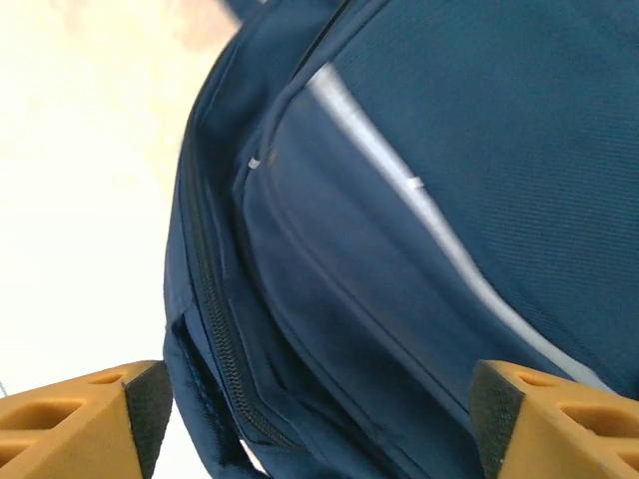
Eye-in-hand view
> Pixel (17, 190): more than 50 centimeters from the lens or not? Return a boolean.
False
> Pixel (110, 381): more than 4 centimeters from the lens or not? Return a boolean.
True
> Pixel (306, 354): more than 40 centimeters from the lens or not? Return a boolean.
False
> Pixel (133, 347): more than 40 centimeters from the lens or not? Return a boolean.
False
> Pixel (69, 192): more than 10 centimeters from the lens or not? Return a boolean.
True
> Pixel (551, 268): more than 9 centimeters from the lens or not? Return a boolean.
True
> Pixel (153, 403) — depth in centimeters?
8.6 centimeters
